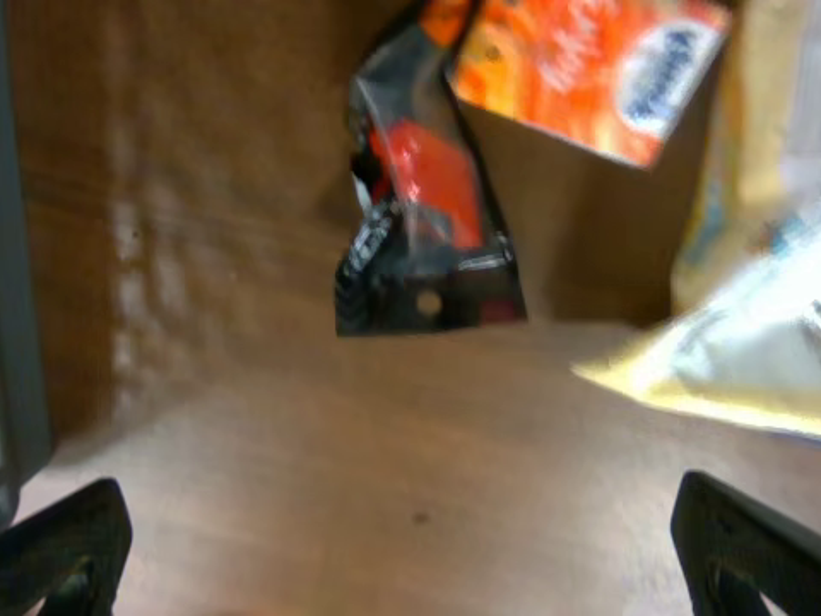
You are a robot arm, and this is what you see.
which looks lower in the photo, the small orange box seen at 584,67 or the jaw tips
the jaw tips
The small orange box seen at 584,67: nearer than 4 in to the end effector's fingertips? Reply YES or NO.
NO
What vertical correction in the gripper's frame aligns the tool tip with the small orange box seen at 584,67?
up by 2.5 in
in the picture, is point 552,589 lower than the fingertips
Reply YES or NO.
YES
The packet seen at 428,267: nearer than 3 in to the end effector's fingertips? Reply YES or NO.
NO
